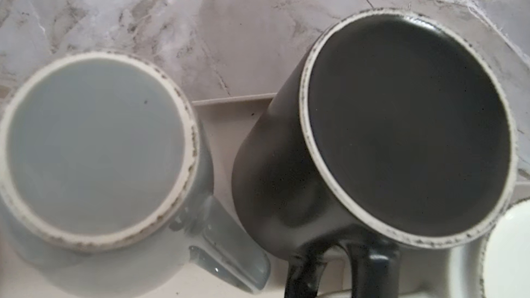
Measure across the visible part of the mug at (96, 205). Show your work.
True size ≈ 5.5 cm
Opposite edges: (13, 247), (208, 149)
Size in the image = √((208 - 13)² + (247 - 149)²) = 218 px
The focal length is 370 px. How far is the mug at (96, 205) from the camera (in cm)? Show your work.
Distance from the camera = focal length × true size / size in the image = 370 × 5.5 / 218 = 9.3 cm
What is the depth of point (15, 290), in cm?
17.5
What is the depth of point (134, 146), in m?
0.099
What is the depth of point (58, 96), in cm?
9.9
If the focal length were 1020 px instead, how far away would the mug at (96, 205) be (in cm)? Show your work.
Distance from the camera = focal length × true size / size in the image = 1020 × 5.5 / 218 = 25.7 cm
